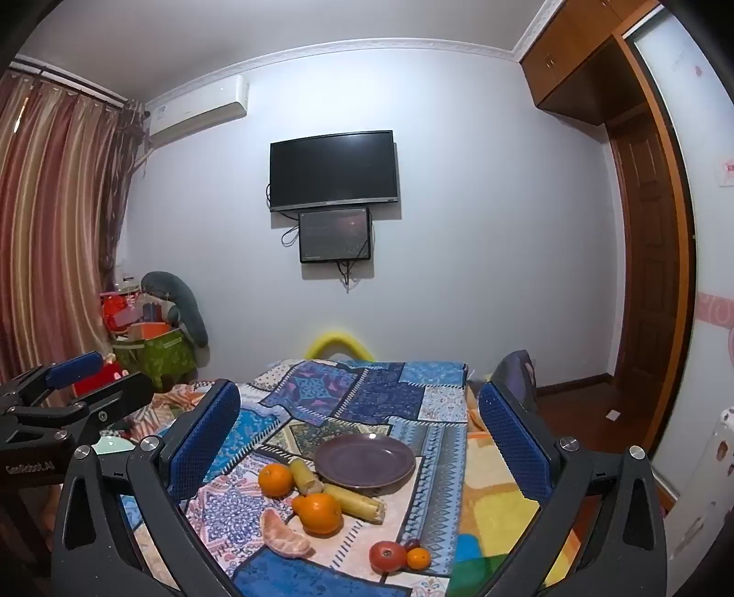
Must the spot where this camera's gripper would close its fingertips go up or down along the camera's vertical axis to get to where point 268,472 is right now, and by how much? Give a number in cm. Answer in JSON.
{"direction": "down", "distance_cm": 24.8}

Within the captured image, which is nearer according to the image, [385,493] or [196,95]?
[385,493]

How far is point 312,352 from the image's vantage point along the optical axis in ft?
5.366

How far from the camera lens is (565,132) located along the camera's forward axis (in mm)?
1324

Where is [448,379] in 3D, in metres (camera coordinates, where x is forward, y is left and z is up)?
(0.768, -0.258, -0.214)

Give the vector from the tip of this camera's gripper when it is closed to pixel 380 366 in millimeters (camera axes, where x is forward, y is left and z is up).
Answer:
(777, -72, -164)

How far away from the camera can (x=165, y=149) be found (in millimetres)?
1543

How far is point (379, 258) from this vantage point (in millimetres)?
1563

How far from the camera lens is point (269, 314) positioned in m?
1.653

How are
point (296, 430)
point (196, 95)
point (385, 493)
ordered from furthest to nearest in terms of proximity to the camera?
point (196, 95), point (296, 430), point (385, 493)

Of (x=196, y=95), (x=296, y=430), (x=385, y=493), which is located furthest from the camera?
(x=196, y=95)

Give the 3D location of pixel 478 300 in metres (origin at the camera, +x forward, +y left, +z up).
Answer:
(1.552, -0.697, 0.025)

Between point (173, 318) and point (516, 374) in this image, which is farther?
point (173, 318)

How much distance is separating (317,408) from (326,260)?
96.0 centimetres

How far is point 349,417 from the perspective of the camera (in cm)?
67.6

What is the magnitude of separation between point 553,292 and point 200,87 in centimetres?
288.5

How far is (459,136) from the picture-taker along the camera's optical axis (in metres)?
1.415

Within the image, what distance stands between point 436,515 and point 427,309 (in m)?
1.310

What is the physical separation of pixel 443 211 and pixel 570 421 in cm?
150.1

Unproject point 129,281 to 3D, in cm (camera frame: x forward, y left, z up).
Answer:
(158.2, 169.3, 16.7)

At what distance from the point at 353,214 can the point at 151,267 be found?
4.986ft

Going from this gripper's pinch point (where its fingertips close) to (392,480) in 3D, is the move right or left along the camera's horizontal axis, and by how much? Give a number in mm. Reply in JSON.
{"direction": "right", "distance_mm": 55}

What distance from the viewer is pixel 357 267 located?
5.182ft

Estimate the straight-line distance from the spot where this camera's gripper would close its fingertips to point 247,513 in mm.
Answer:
402

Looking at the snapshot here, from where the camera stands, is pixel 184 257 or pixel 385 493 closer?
pixel 385 493

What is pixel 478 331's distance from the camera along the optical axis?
5.182ft

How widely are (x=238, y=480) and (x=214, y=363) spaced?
151.5cm
